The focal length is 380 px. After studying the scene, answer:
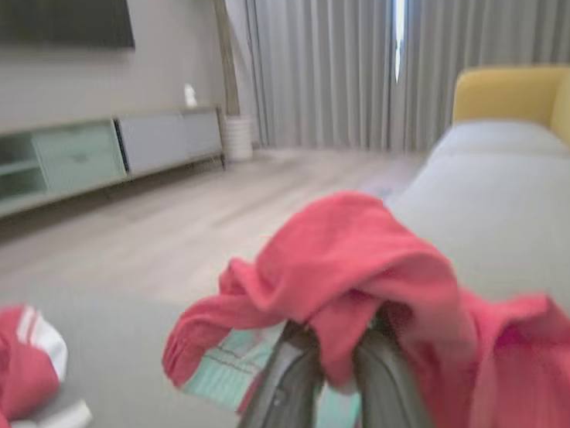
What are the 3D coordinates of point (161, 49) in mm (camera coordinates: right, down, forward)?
(-883, -1186, 3003)

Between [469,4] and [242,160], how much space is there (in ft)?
7.21

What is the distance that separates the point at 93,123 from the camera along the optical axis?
2.19m

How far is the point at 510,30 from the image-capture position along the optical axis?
2840 millimetres

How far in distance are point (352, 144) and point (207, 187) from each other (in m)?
1.64

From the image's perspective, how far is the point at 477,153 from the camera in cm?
126.0

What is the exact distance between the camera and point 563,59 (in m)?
2.72

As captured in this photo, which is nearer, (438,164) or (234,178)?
(438,164)

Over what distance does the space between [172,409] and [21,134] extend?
2.07 metres

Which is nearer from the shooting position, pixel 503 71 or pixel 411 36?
pixel 503 71

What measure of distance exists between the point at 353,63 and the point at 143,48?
1706 mm

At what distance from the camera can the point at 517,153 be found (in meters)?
1.31

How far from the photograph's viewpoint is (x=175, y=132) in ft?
8.76

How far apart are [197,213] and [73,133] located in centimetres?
72.4

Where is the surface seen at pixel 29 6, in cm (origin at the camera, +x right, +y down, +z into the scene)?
(-127.0, -103.3, 212.8)

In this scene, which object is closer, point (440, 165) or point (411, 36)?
point (440, 165)

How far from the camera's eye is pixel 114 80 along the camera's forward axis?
8.813ft

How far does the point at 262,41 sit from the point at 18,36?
7.162 ft

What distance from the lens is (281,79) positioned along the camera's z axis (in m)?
3.84

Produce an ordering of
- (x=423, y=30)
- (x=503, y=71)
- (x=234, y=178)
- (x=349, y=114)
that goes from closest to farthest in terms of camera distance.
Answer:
1. (x=503, y=71)
2. (x=234, y=178)
3. (x=423, y=30)
4. (x=349, y=114)

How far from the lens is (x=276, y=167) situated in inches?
122.86

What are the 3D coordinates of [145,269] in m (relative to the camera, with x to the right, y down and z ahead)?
(-0.515, 0.212, 1.485)

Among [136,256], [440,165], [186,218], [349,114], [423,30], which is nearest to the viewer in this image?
[440,165]
